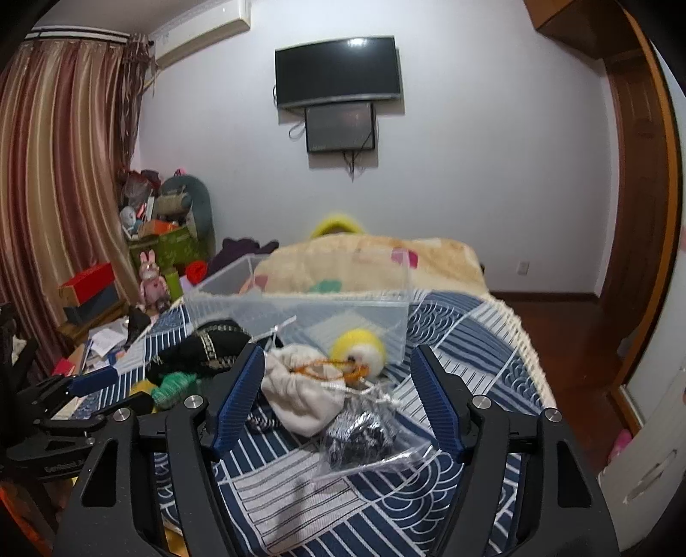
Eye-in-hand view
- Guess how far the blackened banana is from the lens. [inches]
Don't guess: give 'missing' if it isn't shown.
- missing
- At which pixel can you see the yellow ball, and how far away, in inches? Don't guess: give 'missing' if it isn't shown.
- (358, 349), 8.5 inches
